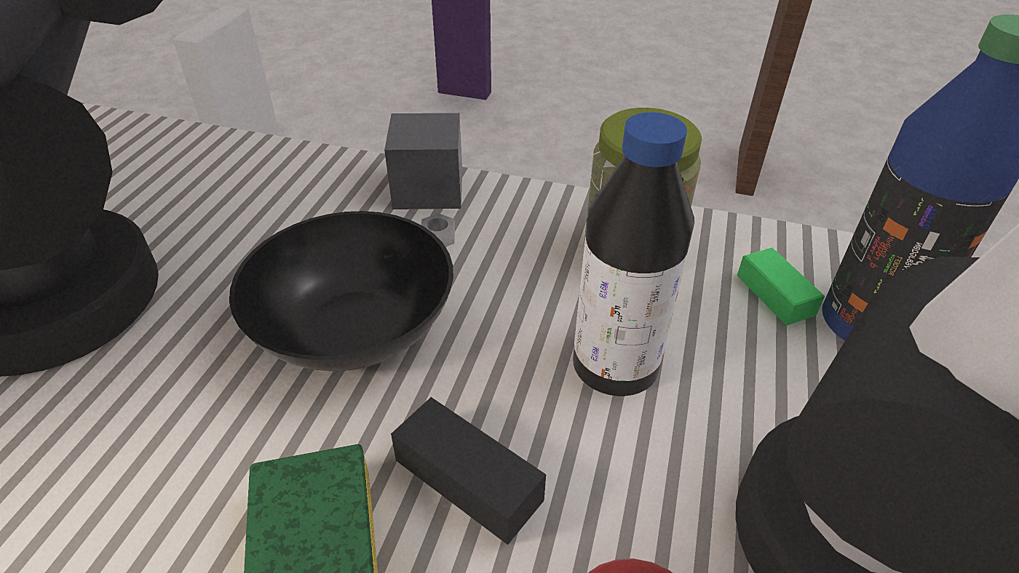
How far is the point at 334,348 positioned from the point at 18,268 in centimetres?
19.7

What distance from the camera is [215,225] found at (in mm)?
557

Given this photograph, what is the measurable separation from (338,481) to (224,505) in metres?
0.074

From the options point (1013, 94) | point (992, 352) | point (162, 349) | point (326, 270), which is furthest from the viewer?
point (326, 270)

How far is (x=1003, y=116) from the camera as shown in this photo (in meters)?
0.352

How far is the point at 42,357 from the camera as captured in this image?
0.434 metres

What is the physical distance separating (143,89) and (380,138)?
3.013 ft

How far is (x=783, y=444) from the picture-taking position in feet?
1.199

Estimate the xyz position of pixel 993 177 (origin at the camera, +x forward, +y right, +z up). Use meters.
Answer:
(0.363, 0.256, 0.058)

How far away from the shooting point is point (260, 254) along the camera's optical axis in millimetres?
468

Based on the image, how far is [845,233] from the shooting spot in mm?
554

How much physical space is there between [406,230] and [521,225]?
0.108m

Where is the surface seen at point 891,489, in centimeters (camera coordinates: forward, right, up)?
(26.2, 14.5, -7.8)

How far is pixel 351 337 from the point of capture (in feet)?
1.518

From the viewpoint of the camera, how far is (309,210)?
0.573m

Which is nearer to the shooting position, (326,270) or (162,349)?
(162,349)

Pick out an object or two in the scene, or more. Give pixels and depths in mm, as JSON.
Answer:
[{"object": "cube", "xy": [424, 161], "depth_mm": 543}]

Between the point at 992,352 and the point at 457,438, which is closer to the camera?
the point at 992,352
